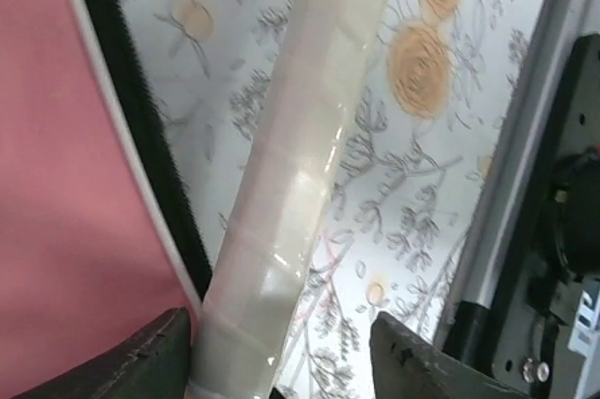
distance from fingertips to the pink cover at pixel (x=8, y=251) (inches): 2.8
